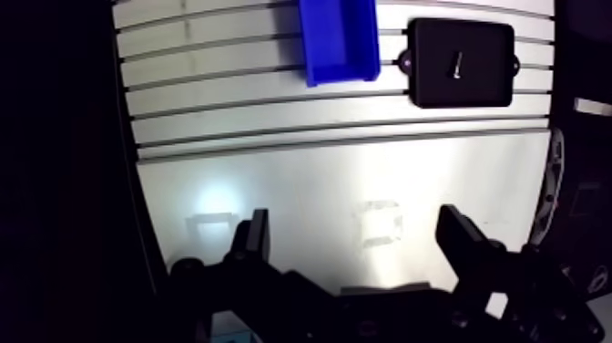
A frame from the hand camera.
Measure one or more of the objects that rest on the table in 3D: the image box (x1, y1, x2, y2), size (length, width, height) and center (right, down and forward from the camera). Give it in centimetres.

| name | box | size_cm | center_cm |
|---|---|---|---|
| black plastic tray | [408, 18, 519, 108] | [21.7, 14.9, 1.6] | [27.3, -18.2, 53.0] |

